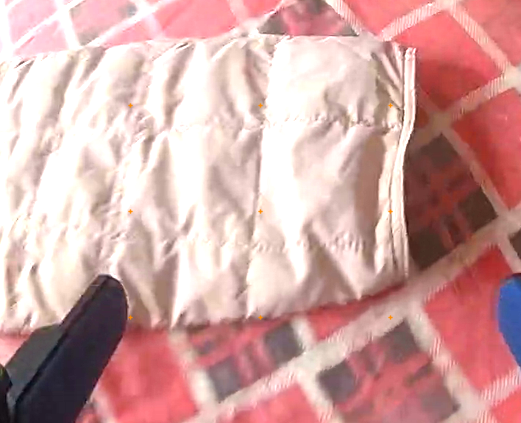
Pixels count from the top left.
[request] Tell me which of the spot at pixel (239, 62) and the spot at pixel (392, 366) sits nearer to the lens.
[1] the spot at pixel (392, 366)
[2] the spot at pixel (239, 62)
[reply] 1
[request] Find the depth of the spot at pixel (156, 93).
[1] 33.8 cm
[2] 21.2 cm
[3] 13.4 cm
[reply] 2
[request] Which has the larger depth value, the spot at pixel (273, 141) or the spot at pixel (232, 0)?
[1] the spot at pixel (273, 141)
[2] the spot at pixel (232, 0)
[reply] 2
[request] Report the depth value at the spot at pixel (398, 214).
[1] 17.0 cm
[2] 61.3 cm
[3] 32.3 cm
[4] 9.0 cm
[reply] 1
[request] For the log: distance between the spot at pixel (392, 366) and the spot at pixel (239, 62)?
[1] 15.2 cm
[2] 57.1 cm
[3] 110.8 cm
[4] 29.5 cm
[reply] 1
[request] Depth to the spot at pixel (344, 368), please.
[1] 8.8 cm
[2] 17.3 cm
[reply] 2
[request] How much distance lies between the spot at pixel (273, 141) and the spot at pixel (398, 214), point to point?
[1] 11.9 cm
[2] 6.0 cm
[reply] 2
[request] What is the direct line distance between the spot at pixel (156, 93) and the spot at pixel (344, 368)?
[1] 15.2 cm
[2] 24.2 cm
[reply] 1
